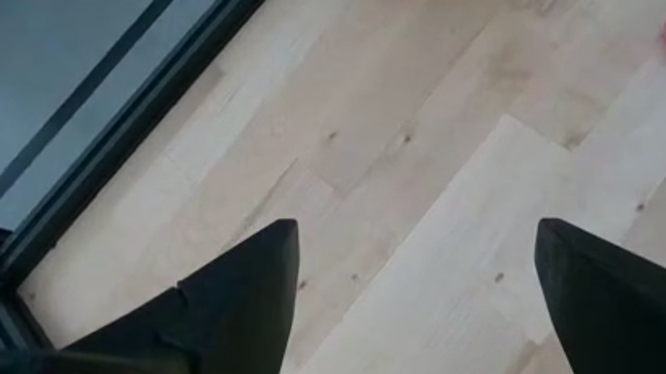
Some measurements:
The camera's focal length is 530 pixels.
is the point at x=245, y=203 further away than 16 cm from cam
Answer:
yes
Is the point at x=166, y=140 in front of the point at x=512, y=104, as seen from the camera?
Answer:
no
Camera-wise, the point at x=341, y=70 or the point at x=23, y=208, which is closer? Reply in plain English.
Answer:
The point at x=341, y=70 sits closer.
